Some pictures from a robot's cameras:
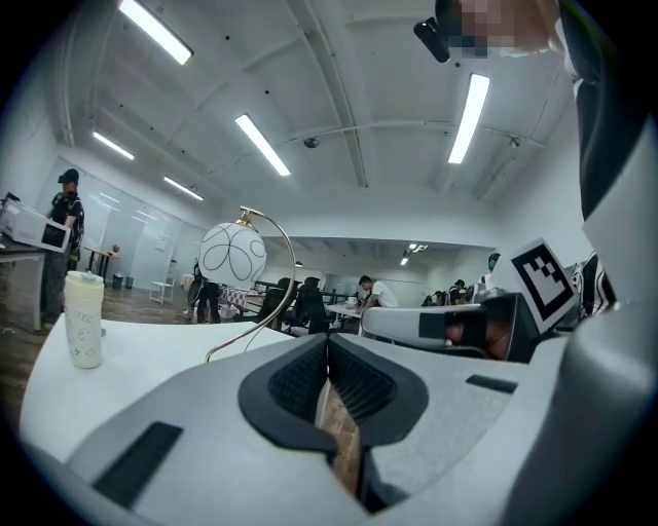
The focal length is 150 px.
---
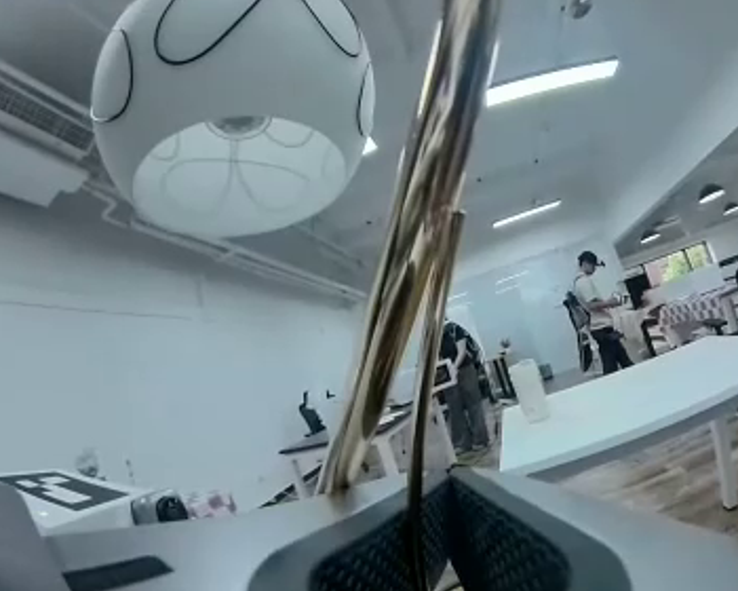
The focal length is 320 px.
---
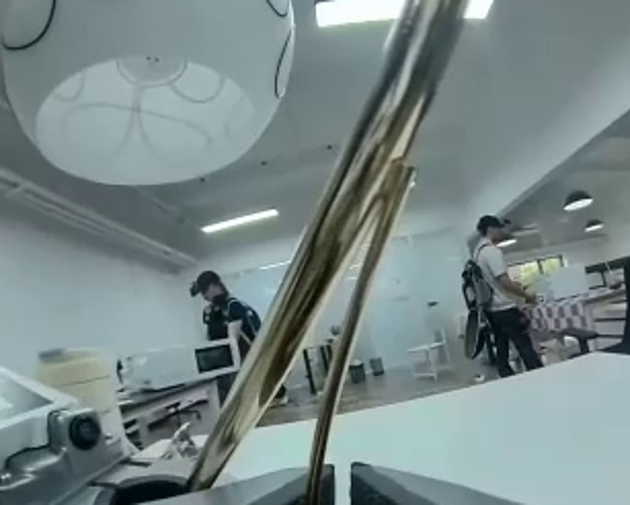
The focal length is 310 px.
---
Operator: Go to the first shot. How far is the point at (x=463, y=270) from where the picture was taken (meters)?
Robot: ~3.38 meters
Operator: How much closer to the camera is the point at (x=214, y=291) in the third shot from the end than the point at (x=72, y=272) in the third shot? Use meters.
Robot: 0.88 meters
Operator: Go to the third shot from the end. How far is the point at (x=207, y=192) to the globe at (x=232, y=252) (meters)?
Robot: ~5.75 meters
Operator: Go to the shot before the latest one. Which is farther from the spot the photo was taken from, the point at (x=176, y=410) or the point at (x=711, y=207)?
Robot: The point at (x=711, y=207)
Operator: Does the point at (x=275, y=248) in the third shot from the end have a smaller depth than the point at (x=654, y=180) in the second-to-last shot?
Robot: No
